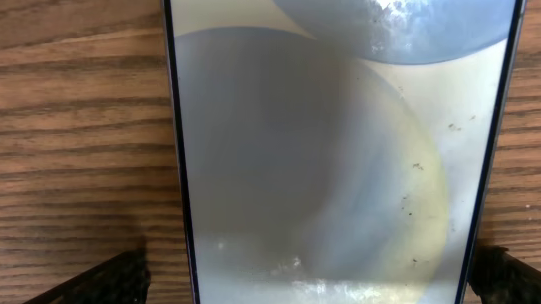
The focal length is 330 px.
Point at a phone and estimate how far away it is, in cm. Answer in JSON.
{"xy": [339, 70], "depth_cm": 7.3}
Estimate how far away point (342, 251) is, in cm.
8.7
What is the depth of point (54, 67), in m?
0.08
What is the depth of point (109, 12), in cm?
7.5
